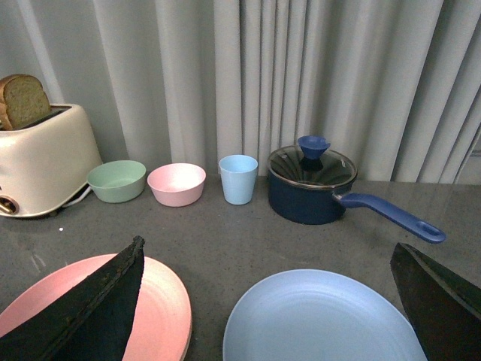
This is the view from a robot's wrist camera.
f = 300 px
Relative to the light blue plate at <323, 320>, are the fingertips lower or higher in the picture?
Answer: higher
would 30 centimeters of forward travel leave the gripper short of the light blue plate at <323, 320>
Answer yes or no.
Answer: no
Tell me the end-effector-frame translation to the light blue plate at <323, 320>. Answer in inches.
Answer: 3.8 inches right, then 10.6 inches down, then 6.5 inches forward
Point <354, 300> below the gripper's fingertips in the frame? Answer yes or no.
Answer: yes
